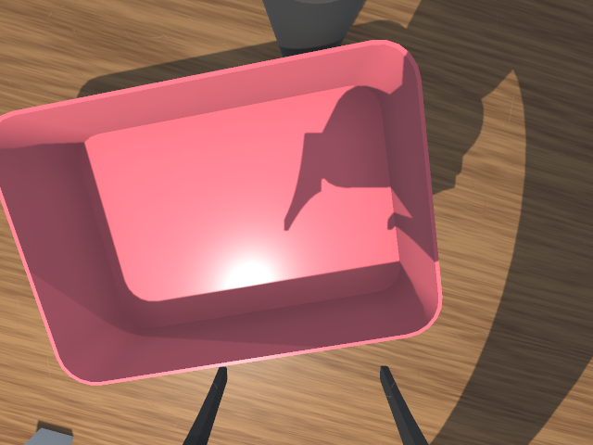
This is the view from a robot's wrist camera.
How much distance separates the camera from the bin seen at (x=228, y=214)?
Roughly 23.6 centimeters

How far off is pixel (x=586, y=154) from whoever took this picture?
Roughly 22.8 centimeters

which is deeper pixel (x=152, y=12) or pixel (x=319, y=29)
Pixel (x=152, y=12)

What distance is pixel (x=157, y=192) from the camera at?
Roughly 23.4 centimeters

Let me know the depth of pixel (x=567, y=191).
Roughly 23.3 centimeters

